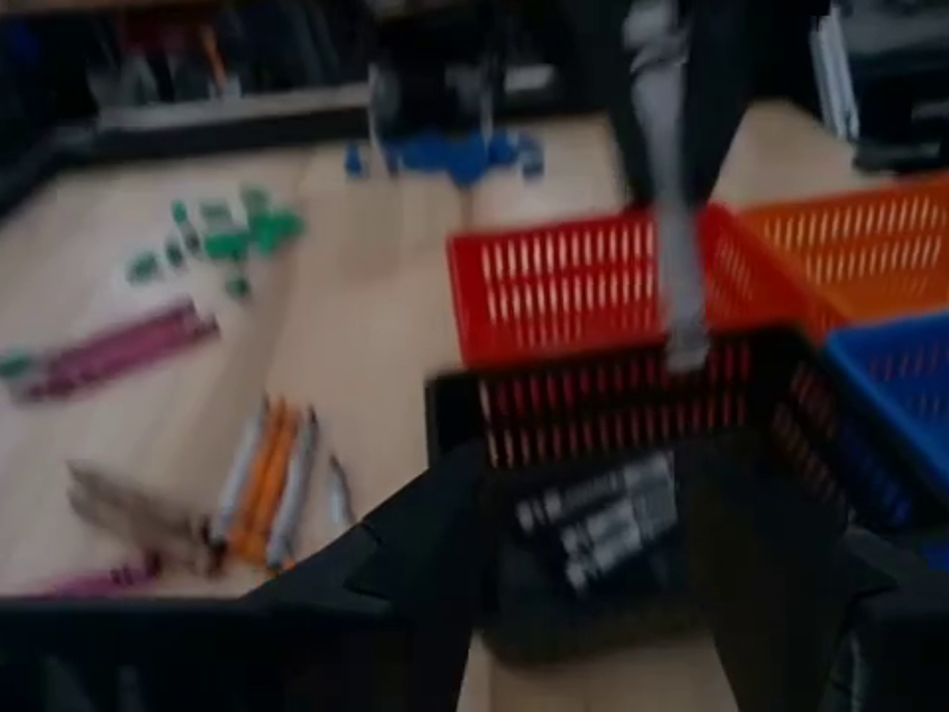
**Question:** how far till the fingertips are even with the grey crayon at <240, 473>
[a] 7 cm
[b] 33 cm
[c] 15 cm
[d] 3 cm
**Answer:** [c]

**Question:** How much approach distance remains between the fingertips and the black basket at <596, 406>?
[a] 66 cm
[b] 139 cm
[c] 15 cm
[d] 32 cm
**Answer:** [c]

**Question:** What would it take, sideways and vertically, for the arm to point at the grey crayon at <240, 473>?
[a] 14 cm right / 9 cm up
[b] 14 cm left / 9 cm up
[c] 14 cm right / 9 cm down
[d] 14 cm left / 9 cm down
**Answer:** [d]

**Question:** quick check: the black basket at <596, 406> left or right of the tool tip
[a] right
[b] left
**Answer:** [a]

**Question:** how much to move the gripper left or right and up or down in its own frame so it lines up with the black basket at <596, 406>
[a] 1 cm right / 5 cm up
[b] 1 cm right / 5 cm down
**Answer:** [b]

